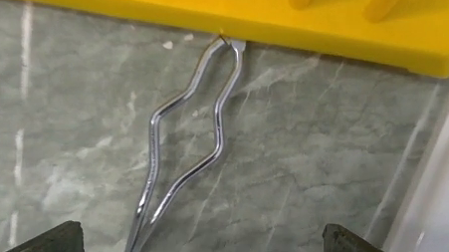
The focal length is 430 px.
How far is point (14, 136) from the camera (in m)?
0.208
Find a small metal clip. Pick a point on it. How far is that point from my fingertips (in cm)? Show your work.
Where the fingertips would meet: pixel (201, 232), depth ≈ 14.9 cm
Small metal clip: pixel (140, 227), depth ≈ 20.6 cm
Forward = object depth - fingertip depth = 20.6 - 14.9 = 5.7 cm
Right of the fingertips ≈ -3.1 cm
Down from the fingertips ≈ 0.5 cm
Distance = sqrt(forward^2 + right^2 + down^2) = sqrt(5.7^2 + (-3.1)^2 + 0.5^2) = 6.5 cm
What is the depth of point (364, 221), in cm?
20.4
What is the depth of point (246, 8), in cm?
18.3
